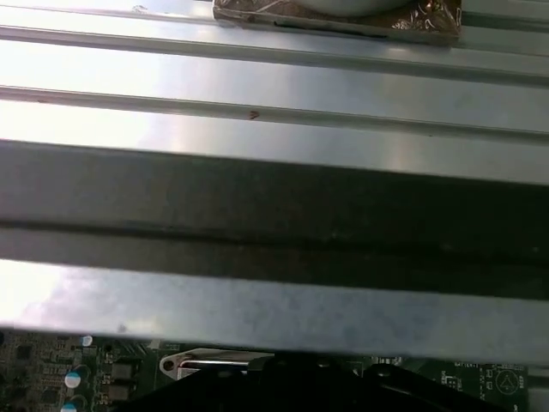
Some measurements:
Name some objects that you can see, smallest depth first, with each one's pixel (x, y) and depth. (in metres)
white round object: [73, 379]; 0.164 m
green circuit board: [39, 372]; 0.172 m
white round object: [86, 341]; 0.174 m
brown plastic-wrapped box: [431, 21]; 0.214 m

